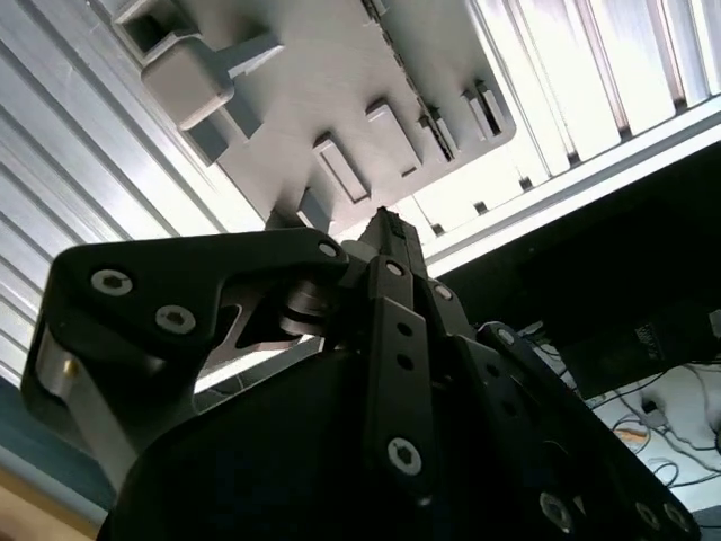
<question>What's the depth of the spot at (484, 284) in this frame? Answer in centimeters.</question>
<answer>139.2 centimeters</answer>
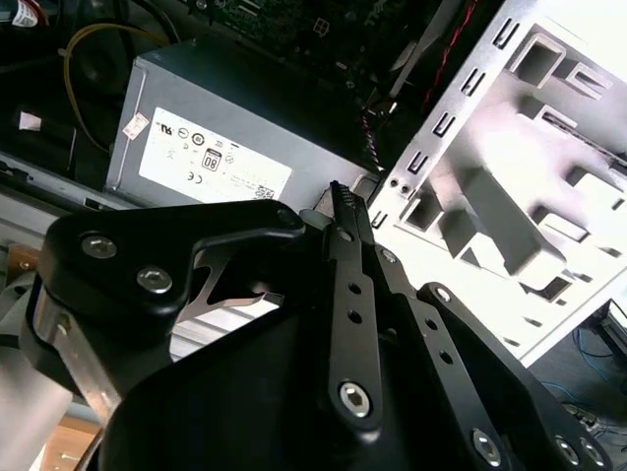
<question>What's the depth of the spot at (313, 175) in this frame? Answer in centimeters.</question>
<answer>21.6 centimeters</answer>
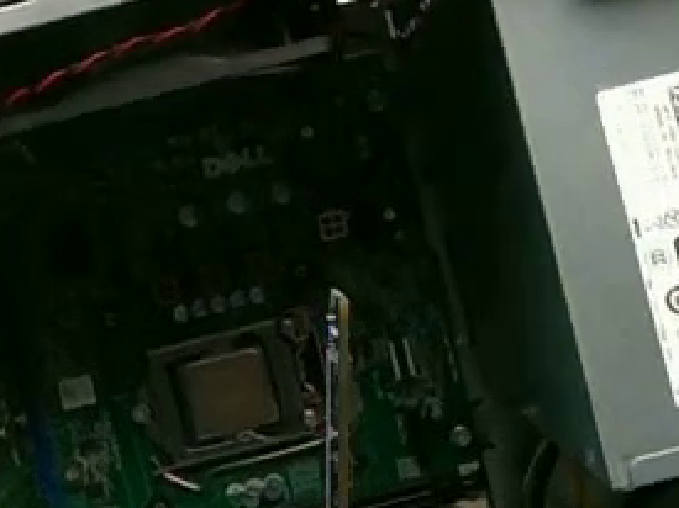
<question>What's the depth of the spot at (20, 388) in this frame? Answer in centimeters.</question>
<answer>35.6 centimeters</answer>
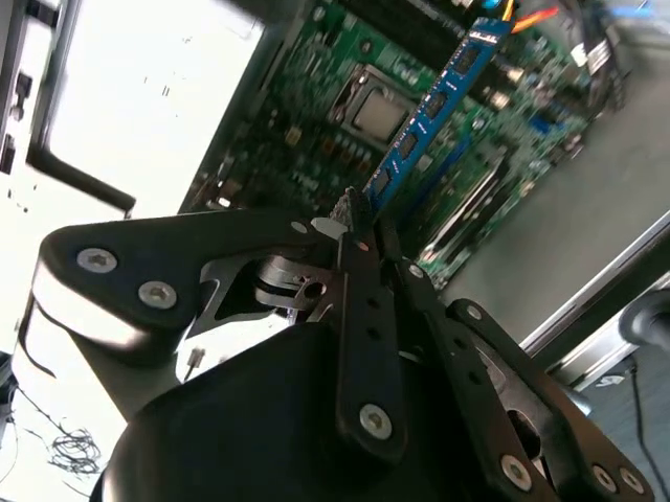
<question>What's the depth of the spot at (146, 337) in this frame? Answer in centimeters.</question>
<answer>6.9 centimeters</answer>
